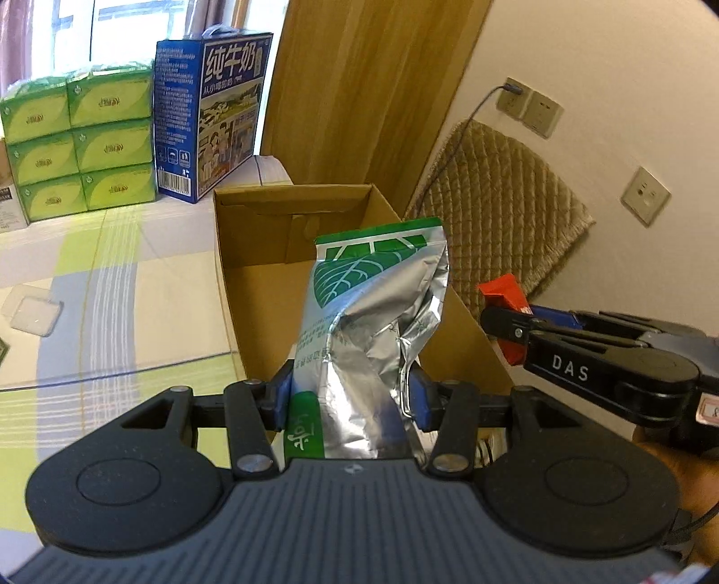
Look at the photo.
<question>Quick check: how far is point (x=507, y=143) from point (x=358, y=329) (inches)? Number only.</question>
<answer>28</answer>
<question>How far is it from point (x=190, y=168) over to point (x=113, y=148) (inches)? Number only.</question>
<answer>5</answer>
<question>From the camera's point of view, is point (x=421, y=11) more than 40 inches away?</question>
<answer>No.</answer>
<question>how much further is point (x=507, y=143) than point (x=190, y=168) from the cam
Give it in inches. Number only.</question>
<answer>7</answer>
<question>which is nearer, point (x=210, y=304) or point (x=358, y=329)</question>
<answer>point (x=358, y=329)</answer>
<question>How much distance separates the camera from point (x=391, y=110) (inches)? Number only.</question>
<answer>29</answer>
